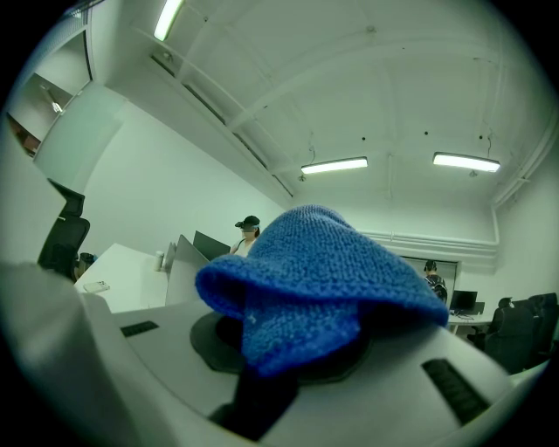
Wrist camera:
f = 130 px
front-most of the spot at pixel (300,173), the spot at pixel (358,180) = the spot at pixel (358,180)
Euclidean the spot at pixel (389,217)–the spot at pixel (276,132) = 2.95 m
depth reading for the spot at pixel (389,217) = 2.38 m
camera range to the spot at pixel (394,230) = 2.24 m
